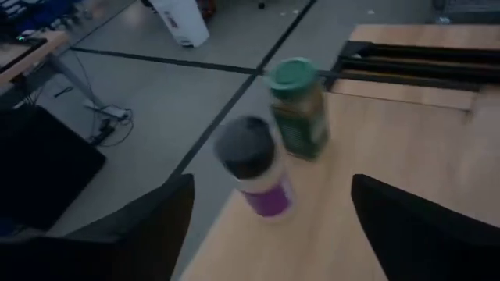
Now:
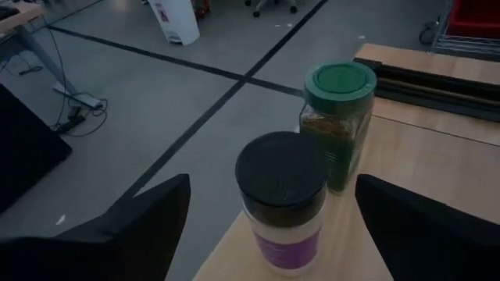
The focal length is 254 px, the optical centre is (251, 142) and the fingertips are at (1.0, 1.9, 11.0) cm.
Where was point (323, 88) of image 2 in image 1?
[279, 81]
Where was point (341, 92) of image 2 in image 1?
[290, 83]
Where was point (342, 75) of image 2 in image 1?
[292, 69]
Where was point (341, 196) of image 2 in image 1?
[314, 162]
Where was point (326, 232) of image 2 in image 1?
[302, 190]
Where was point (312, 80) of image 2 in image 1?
[273, 76]
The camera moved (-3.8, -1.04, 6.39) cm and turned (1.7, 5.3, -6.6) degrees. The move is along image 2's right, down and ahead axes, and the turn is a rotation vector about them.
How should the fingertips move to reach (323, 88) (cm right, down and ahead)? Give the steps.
Same point in image 1: (279, 81)
Lens distortion: small
With the camera's turn undone = (279, 81) rotated by (-1.7, -5.3, 6.6) degrees = (262, 92)
Shift in x = 262 - 323 = -61 px
Pixels from centre = 262 - 251 = 11 px
Depth = (focal length * move right - pixels from centre * move ahead) / shift = (254 * (-3.8) - 11 * 6.39) / (-61) = (-965.2 - 70.29) / (-61) = -1035.49 / (-61) = 17.0 cm
Right of the camera = (x - centre x) * depth / focal length = (323 - 251) * 17.0 / 254 = 4.8 cm
Down from the camera = (y - centre y) * depth / focal length = (88 - 142) * 17.0 / 254 = -3.6 cm
Offset = (right, down, depth) - fingertips = (4.8, -3.6, 17.0) - (1.0, 1.9, 11.0) = (3.8, -5.5, 6.0) cm
Would closing now pinch that exact spot? no
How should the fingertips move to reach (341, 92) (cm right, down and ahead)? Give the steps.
Same point in image 1: (290, 83)
Lens distortion: small
With the camera's turn undone = (290, 83) rotated by (-1.7, -5.3, 6.6) degrees = (272, 95)
Shift in x = 272 - 341 = -69 px
Pixels from centre = 272 - 251 = 21 px
Depth = (focal length * move right - pixels from centre * move ahead) / shift = (254 * (-3.8) - 21 * 6.39) / (-69) = (-965.2 - 134.19) / (-69) = -1099.39 / (-69) = 15.9 cm
Right of the camera = (x - centre x) * depth / focal length = (341 - 251) * 15.9 / 254 = 5.6 cm
Down from the camera = (y - centre y) * depth / focal length = (92 - 142) * 15.9 / 254 = -3.1 cm
Offset = (right, down, depth) - fingertips = (5.6, -3.1, 15.9) - (1.0, 1.9, 11.0) = (4.6, -5.0, 4.9) cm
Would closing now pinch that exact spot? no
